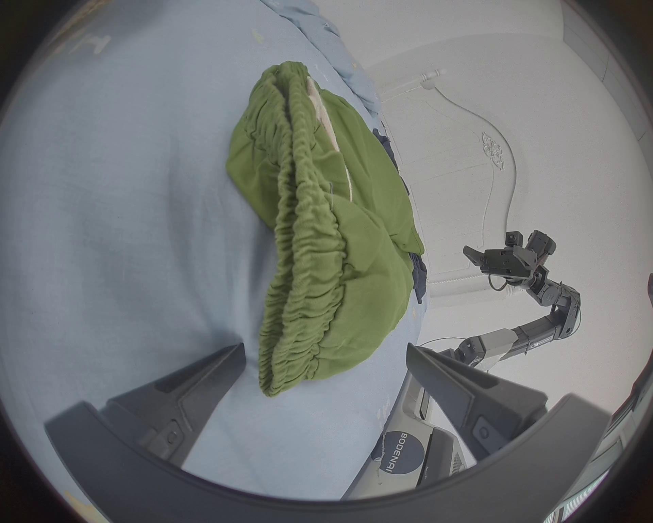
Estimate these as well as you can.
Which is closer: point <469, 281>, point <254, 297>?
point <254, 297>
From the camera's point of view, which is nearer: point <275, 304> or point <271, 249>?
point <275, 304>
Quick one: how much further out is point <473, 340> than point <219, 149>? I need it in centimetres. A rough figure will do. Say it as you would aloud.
twenty-eight centimetres
